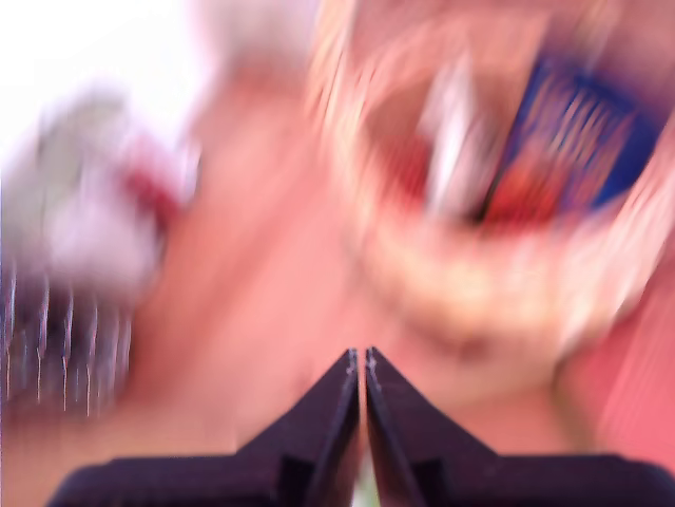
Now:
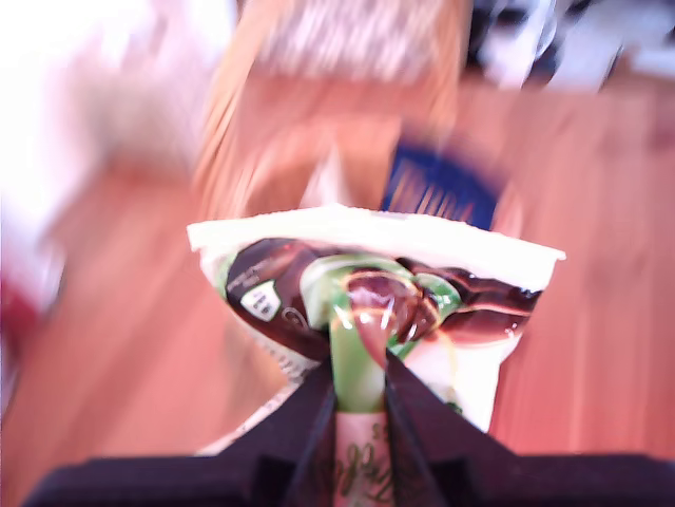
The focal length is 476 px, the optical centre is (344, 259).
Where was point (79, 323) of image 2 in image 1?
[212, 218]
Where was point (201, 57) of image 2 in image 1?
out of view
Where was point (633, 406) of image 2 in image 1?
out of view
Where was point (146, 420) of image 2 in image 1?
[264, 311]
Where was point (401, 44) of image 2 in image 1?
out of view
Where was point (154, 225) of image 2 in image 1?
[278, 128]
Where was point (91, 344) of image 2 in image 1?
[221, 238]
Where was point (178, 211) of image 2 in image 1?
[301, 115]
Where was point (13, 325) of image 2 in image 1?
[159, 215]
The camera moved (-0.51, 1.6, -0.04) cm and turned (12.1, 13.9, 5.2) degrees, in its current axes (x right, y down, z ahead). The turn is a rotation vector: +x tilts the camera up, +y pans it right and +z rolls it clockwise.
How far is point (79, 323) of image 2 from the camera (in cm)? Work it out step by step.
Match in image 1: (212, 218)
Lens distortion: small
With the camera's turn undone = (212, 218) rotated by (-12.1, -13.9, -5.2) degrees = (75, 340)
Shift in y = 340 - 323 = 17 px
Pixels from centre = 340 - 259 = 81 px
Depth = (focal length · move down - pixels from centre · move ahead) / shift = (476 · 1.6 - 81 · (-0.04)) / 17 = (761.6 - (-3.24)) / 17 = 764.84 / 17 = 45.0 cm
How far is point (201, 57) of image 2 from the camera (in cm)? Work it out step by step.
Match in image 1: out of view, so can't triangulate
Depth by eye ≈ 53.9 cm
